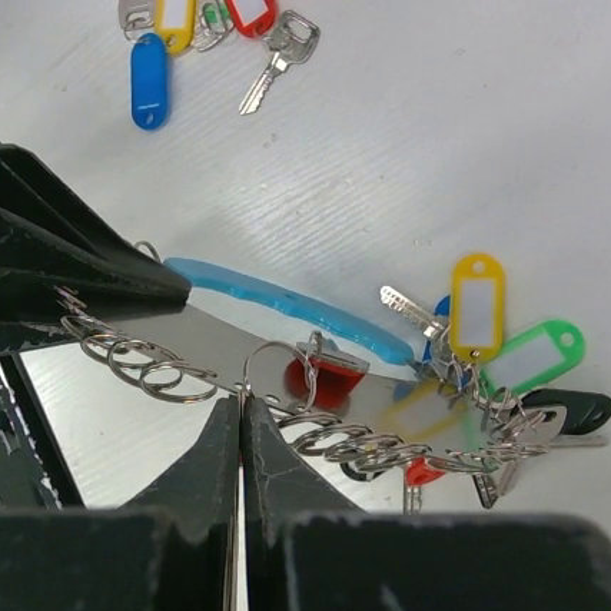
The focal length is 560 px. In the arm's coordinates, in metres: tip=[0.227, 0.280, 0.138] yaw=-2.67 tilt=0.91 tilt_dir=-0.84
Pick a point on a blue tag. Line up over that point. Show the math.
Blue tag: pixel (150, 56)
Spot straight below the gripper: (328, 375)
Gap right in the picture: about -0.091 m
Gap up in the picture: about 0.163 m
Picture right, in the arm's axes = (cos(yaw), sin(yaw)) = (cos(-2.67), sin(-2.67)) = (-0.891, -0.454)
Picture up, in the arm's axes = (-sin(yaw), cos(yaw)) = (0.454, -0.891)
Move = gap right * picture right + gap up * picture up = -0.091 * (-0.891, -0.454) + 0.163 * (0.454, -0.891) = (0.155, -0.104) m
Target = tip + move = (0.227, 0.280) + (0.155, -0.104) = (0.382, 0.176) m
Length of the move = sqrt(0.155^2 + (-0.104)^2) = 0.187 m
Lined up before the move (within 0.02 m)? 0.187 >= 0.02, so no
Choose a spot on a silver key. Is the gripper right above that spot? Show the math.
Silver key: pixel (294, 49)
Spot straight below the gripper: (328, 375)
Gap right in the picture: about -0.016 m
Gap up in the picture: about 0.158 m
Picture right, in the arm's axes = (cos(yaw), sin(yaw)) = (cos(-2.67), sin(-2.67)) = (-0.891, -0.454)
Picture up, in the arm's axes = (-sin(yaw), cos(yaw)) = (0.454, -0.891)
Move = gap right * picture right + gap up * picture up = -0.016 * (-0.891, -0.454) + 0.158 * (0.454, -0.891) = (0.086, -0.134) m
Target = tip + move = (0.227, 0.280) + (0.086, -0.134) = (0.313, 0.146) m
Length of the move = sqrt(0.086^2 + (-0.134)^2) = 0.159 m
Lined up (within 0.02 m)? 0.159 >= 0.02, so no
